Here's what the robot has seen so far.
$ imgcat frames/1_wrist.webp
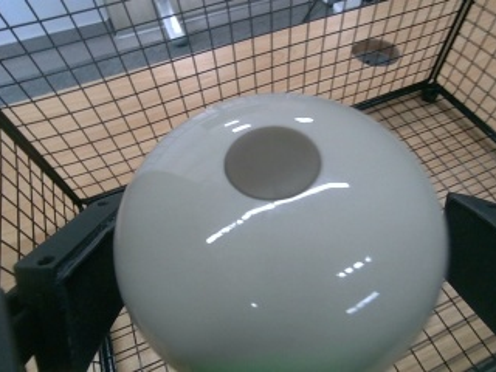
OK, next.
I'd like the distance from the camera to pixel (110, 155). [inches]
~11.4 inches.

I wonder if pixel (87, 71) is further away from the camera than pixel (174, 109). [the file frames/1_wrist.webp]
Yes.

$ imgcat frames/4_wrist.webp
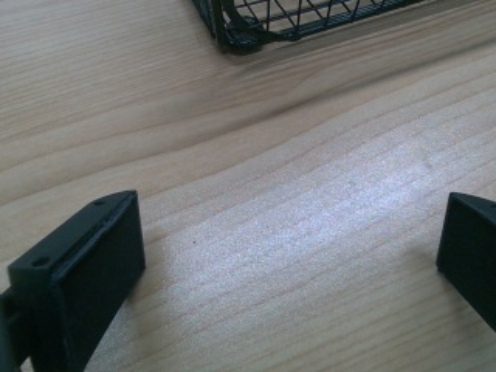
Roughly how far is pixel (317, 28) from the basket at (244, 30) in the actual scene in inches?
~1.3 inches.

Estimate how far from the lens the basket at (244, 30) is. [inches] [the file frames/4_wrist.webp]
~5.1 inches.

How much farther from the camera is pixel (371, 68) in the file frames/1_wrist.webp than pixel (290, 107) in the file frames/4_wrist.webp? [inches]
8.0 inches.

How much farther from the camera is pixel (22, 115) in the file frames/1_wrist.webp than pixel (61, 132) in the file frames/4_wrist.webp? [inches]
8.0 inches.

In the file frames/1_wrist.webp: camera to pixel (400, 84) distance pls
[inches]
~12.5 inches.

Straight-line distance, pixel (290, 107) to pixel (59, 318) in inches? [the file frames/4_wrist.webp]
~3.9 inches.

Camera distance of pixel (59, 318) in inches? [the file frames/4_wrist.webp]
~2.3 inches.

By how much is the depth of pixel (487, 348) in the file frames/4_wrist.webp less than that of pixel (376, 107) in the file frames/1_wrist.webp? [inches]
8.3 inches.

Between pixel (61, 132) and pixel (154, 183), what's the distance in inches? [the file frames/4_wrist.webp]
~1.7 inches.

